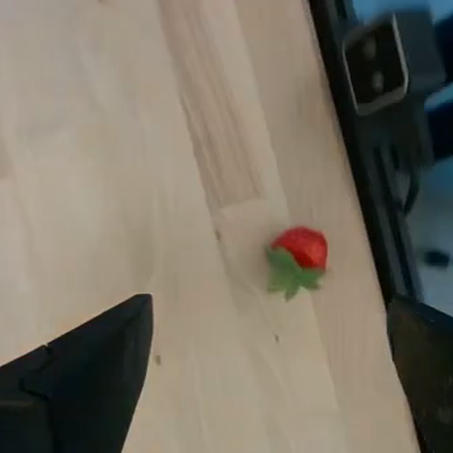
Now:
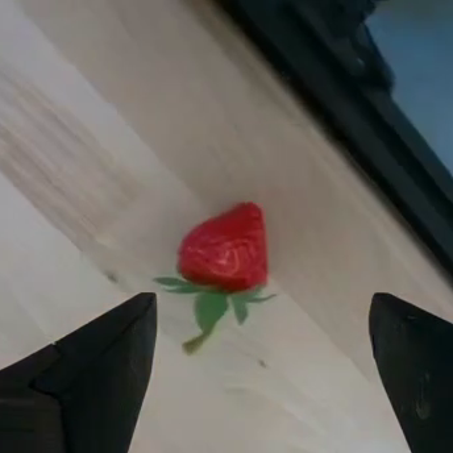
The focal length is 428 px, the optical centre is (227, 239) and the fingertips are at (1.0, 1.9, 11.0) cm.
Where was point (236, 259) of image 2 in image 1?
[317, 251]
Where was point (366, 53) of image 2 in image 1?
[405, 194]
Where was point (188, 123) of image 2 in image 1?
[304, 171]
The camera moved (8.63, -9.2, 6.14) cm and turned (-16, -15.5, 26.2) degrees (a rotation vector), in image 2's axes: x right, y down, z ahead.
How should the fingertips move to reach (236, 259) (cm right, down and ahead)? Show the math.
In image 1: (317, 251)
Lens distortion: small
Without the rotation = (317, 251) rotated by (16, 15.5, -26.2) degrees = (418, 50)
Shift in y = 50 - 259 = -209 px
Pixels from centre = 50 - 239 = -189 px
Depth = (focal length · move down - pixels from centre · move ahead) / shift = (428 · (-9.2) - (-189) · 6.14) / (-209) = (-3937.6 - (-1160.46)) / (-209) = -2777.14 / (-209) = 13.3 cm
Right of the camera = (x - centre x) · depth / focal length = (236 - 227) · 13.3 / 428 = 0.3 cm
Down from the camera = (y - centre y) · depth / focal length = (259 - 239) · 13.3 / 428 = 0.6 cm
Offset = (right, down, depth) - fingertips = (0.3, 0.6, 13.3) - (1.0, 1.9, 11.0) = (-0.7, -1.3, 2.3) cm
Between the fingers? no
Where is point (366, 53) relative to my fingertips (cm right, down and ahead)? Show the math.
In image 1: (405, 194)
Lens distortion: small
Without the rotation = (405, 194) rotated by (16, 15.5, -26.2) degrees = (505, -80)
Shift in x = 505 - 366 = 139 px
Pixels from centre = 505 - 227 = 278 px
Depth = (focal length · move right - pixels from centre · move ahead) / shift = (428 · 8.63 - 278 · 6.14) / 139 = (3693.64 - 1706.92) / 139 = 1986.72 / 139 = 14.3 cm
Right of the camera = (x - centre x) · depth / focal length = (366 - 227) · 14.3 / 428 = 4.6 cm
Down from the camera = (y - centre y) · depth / focal length = (53 - 239) · 14.3 / 428 = -6.2 cm
Offset = (right, down, depth) - fingertips = (4.6, -6.2, 14.3) - (1.0, 1.9, 11.0) = (3.6, -8.1, 3.3) cm
Between the fingers? no
